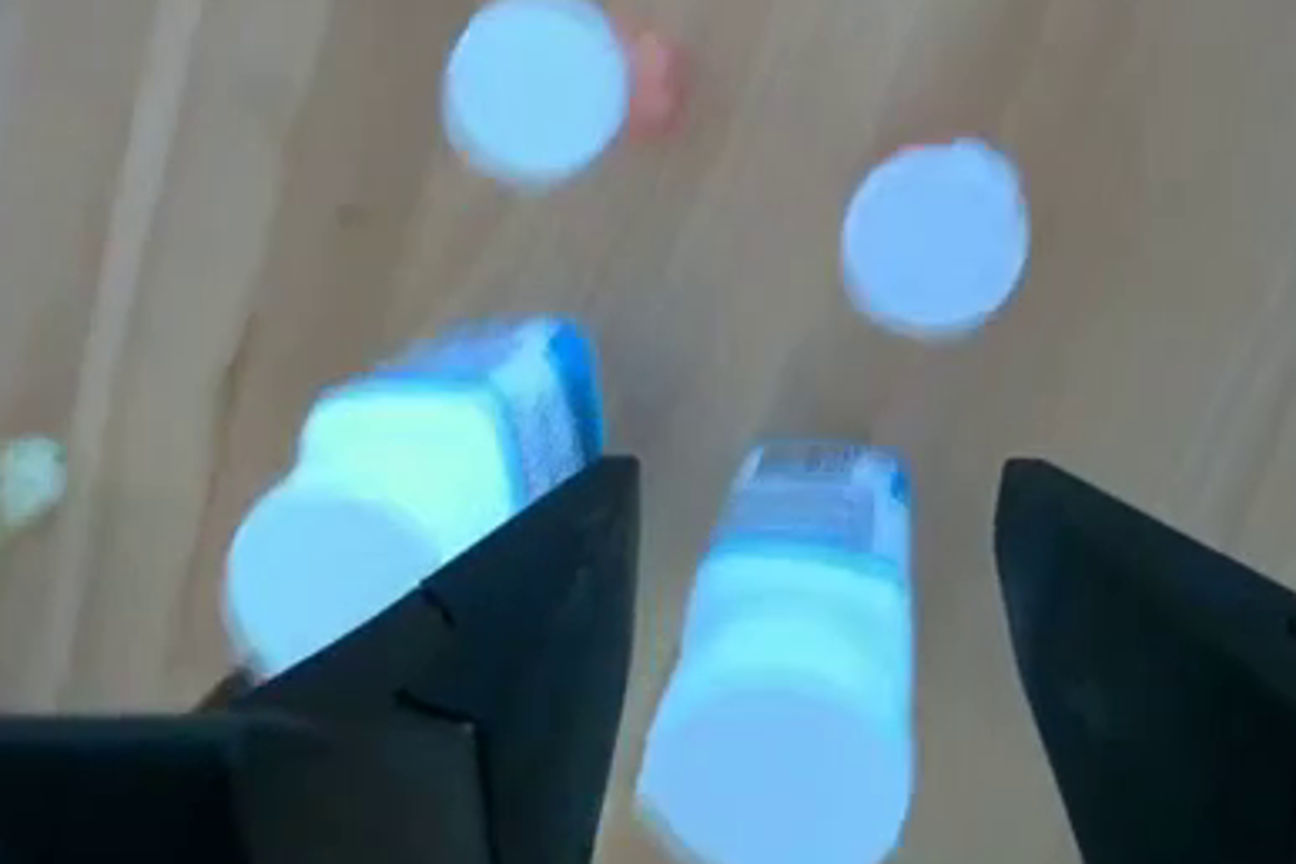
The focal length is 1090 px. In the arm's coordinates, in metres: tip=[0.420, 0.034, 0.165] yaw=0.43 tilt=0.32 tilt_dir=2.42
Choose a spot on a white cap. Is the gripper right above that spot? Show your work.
White cap: at (936, 219)
Spot straight below the gripper: (846, 395)
Error right in the picture ≈ 0.014 m
Error up in the picture ≈ 0.033 m
Picture right, in the arm's axes = (cos(yaw), sin(yaw)) = (cos(0.43), sin(0.43)) = (0.909, 0.417)
Picture up, in the arm's axes = (-sin(yaw), cos(yaw)) = (-0.417, 0.909)
Move = error right × picture right + error up × picture up = 0.014 × (0.909, 0.417) + 0.033 × (-0.417, 0.909) = (-0.001, 0.036) m
Goal = tip + move = (0.420, 0.034) + (-0.001, 0.036) = (0.419, 0.070) m
Length of the move = √((-0.001)² + 0.036²) = 0.036 m
Lined up (within 0.02 m)? 0.036 ≥ 0.02, so no
